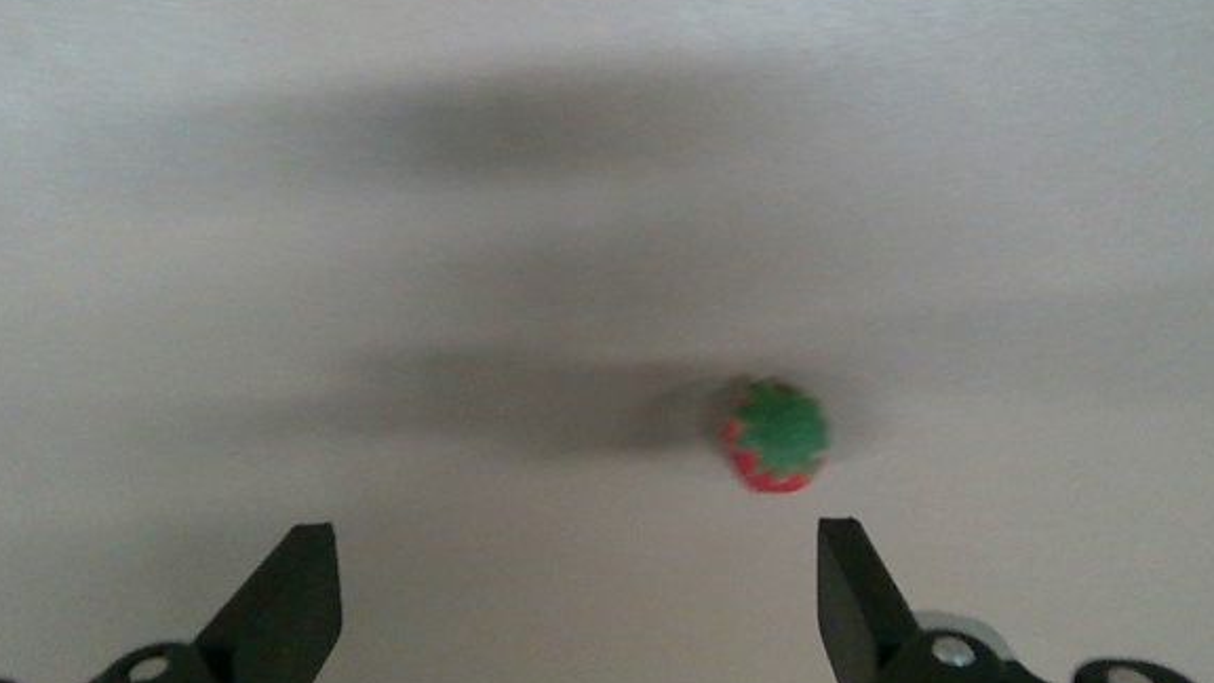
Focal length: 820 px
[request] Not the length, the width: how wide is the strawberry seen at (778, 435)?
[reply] My estimate is 3.2 cm.
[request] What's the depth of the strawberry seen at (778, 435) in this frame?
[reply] The strawberry seen at (778, 435) sits about 25.3 cm away.
